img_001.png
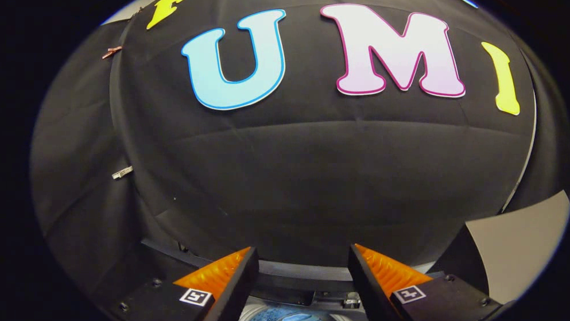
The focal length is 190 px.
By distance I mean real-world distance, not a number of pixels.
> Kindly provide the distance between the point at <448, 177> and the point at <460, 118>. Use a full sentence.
The vector from the point at <448, 177> to the point at <460, 118> has a length of 7.9 inches.
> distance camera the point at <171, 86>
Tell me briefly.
The depth at the point at <171, 86> is 19.2 inches.
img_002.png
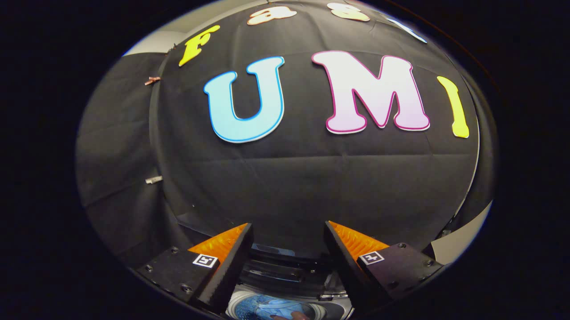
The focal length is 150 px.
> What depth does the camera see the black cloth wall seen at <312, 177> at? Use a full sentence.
In camera coordinates, the black cloth wall seen at <312, 177> has a depth of 16.8 inches.
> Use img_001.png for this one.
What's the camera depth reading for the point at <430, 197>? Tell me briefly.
The depth at the point at <430, 197> is 16.9 inches.
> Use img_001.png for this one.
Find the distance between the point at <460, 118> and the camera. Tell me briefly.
The depth at the point at <460, 118> is 12.5 inches.
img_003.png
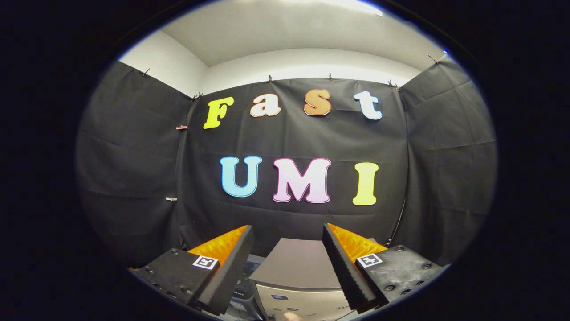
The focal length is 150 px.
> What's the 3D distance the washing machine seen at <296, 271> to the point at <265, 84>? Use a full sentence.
The segment joining the washing machine seen at <296, 271> and the point at <265, 84> has a length of 52.8 inches.
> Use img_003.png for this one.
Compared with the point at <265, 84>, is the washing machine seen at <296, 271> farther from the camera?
No.
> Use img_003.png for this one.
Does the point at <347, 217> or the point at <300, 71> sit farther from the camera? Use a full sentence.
Of the two, the point at <347, 217> and the point at <300, 71>, the farther is the point at <300, 71>.
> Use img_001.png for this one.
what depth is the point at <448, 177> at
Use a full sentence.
Along the camera's viewing axis, the point at <448, 177> is 15.2 inches out.
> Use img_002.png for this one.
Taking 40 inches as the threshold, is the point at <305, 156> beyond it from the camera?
No.
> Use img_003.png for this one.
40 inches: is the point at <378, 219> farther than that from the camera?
No.
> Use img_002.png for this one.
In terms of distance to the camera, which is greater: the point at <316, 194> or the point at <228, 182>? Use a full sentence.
When the point at <316, 194> and the point at <228, 182> are compared by camera distance, the farther is the point at <228, 182>.
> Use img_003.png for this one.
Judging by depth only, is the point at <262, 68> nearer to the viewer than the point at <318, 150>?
No.
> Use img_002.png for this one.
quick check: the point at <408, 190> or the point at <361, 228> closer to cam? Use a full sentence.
When the point at <408, 190> and the point at <361, 228> are compared by distance to the camera, the closer is the point at <408, 190>.
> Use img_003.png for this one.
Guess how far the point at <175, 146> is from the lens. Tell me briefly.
The point at <175, 146> sits 40.5 inches from the camera.
